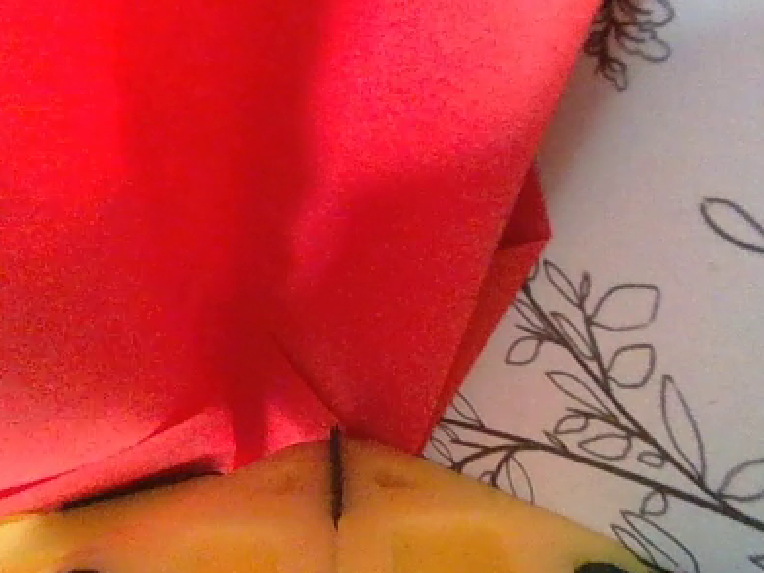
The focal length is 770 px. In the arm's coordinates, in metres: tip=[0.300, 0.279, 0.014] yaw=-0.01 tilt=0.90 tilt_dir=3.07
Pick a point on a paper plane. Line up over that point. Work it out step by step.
Paper plane: at (206, 51)
Going straight down, the gripper lands at: (355, 467)
Offset right in the image: about 0.004 m
Offset up in the image: about 0.056 m
Image right, in the arm's axes = (cos(yaw), sin(yaw)) = (cos(-0.01), sin(-0.01)) = (1.000, -0.010)
Image up, in the arm's axes = (-sin(yaw), cos(yaw)) = (0.010, 1.000)
Move = offset right * image right + offset up * image up = 0.004 * (1.000, -0.010) + 0.056 * (0.010, 1.000) = (0.005, 0.056) m
New position = tip + move = (0.300, 0.279) + (0.005, 0.056) = (0.305, 0.335) m
Distance to move = sqrt(0.005^2 + 0.056^2) = 0.056 m
Lined up before moving (within 0.02 m)? 0.056 >= 0.02, so no
